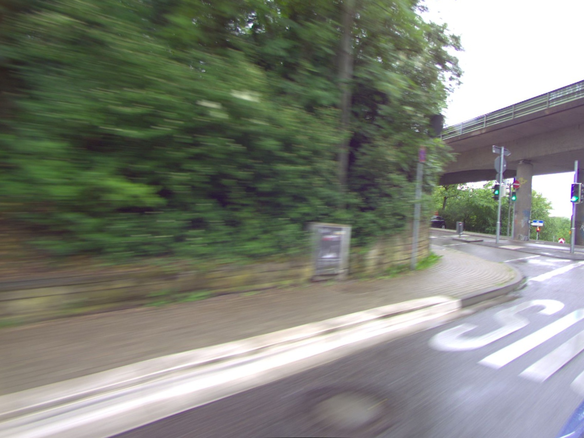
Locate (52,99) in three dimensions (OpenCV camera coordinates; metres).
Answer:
(-3.05, -1.47, 4.75)

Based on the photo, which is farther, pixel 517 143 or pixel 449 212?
pixel 449 212

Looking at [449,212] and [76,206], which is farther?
[449,212]

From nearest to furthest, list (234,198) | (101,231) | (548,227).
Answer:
(101,231) → (234,198) → (548,227)

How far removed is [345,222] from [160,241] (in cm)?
416

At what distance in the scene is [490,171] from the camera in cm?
3527

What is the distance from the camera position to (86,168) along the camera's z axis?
5.15 metres

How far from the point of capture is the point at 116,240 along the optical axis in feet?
16.2

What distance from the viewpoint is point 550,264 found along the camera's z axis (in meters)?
11.8

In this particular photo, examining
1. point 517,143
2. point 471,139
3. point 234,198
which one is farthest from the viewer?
point 471,139

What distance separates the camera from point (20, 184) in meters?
4.81

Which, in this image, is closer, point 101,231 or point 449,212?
point 101,231

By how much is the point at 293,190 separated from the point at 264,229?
2.74ft

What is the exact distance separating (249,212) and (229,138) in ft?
5.03

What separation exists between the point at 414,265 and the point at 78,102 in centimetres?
735

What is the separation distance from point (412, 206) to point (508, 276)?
9.36ft

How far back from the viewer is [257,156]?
5918 mm

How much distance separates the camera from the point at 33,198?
18.2 ft

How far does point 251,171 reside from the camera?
6.25 metres

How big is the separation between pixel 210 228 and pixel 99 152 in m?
2.00

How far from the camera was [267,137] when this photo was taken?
5.46m

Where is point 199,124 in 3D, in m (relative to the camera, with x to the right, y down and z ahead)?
(-1.46, -1.44, 5.82)

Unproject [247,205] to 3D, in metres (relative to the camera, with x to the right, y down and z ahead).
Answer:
(-0.74, -0.22, 6.17)
